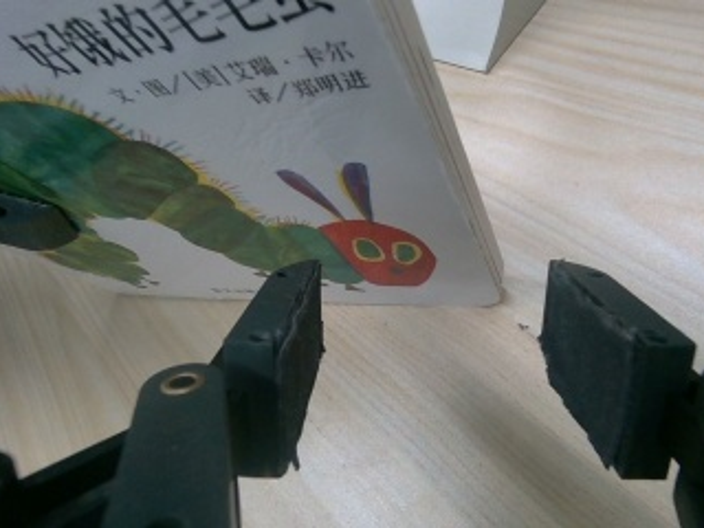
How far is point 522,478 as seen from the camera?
0.128 m

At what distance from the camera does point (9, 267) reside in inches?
11.28

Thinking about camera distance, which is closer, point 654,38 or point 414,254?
point 414,254

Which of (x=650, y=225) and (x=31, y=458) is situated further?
(x=31, y=458)

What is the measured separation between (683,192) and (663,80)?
0.049 meters

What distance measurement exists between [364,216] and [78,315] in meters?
0.182

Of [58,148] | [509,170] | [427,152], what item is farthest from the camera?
[509,170]

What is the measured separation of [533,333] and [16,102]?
14.8cm

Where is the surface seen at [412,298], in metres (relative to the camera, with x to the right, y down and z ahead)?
(0.021, 0.012, 0.161)

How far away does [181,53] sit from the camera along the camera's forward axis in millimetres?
91

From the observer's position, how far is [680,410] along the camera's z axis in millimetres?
63

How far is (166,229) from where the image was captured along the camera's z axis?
0.158m

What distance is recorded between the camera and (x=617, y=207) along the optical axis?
150 millimetres

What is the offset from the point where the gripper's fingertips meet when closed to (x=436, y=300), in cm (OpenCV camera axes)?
(1.0, 0.6, 4.7)

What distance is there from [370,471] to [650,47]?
18.4cm

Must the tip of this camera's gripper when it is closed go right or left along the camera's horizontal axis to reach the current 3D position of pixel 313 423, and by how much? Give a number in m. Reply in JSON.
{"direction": "left", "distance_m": 0.031}

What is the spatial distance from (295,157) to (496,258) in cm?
6.7

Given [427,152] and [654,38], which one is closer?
[427,152]

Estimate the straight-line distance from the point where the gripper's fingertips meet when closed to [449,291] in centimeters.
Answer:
4.2

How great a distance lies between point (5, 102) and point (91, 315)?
0.471ft

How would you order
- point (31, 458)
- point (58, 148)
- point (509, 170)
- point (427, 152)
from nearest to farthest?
point (427, 152)
point (58, 148)
point (509, 170)
point (31, 458)

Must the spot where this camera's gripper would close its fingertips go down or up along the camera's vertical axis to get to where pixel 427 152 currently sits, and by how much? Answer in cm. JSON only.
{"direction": "up", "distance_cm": 3.0}

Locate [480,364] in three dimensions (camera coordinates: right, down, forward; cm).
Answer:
(4.1, 3.1, 14.7)

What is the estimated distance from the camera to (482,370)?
146 millimetres

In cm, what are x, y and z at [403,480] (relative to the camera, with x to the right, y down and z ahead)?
(1.6, 6.5, 14.2)

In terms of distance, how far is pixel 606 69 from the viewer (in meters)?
0.176

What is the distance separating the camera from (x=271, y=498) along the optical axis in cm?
15.8
